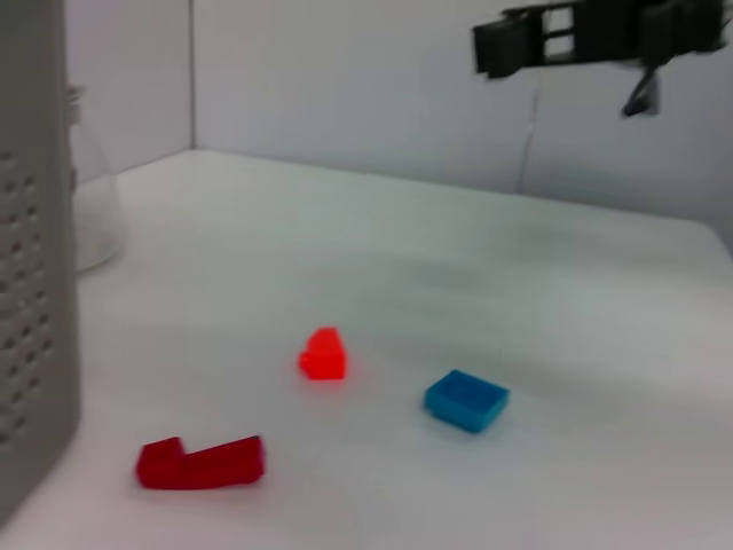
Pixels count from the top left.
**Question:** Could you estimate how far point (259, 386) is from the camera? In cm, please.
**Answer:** ~35.4 cm

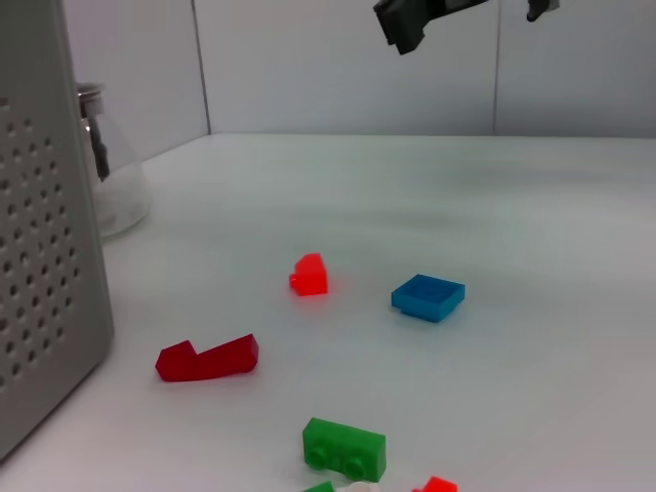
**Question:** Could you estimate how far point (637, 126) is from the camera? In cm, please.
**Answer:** ~75.8 cm

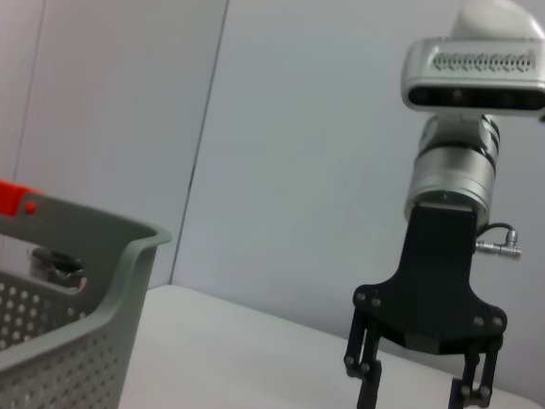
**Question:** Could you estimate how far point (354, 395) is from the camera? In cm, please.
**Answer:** ~67.8 cm

